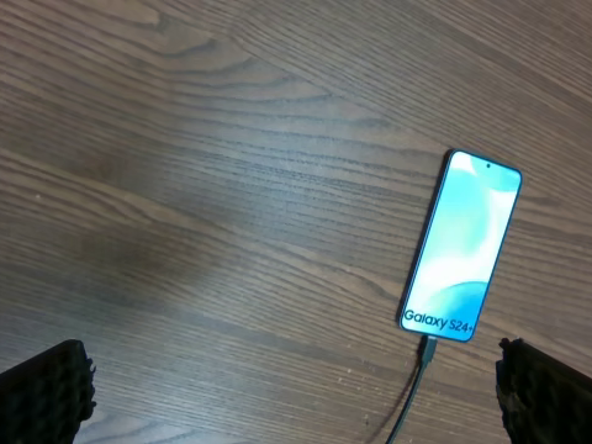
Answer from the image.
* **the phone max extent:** 15.5 centimetres
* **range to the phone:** 33.6 centimetres
